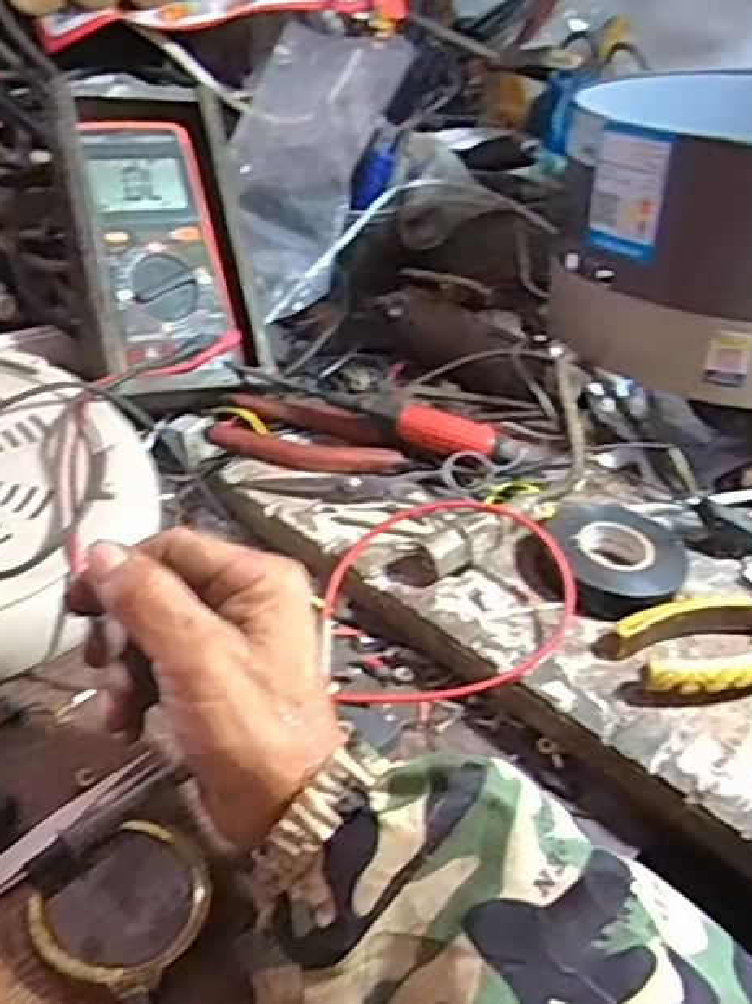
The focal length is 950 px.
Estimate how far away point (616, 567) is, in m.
0.480
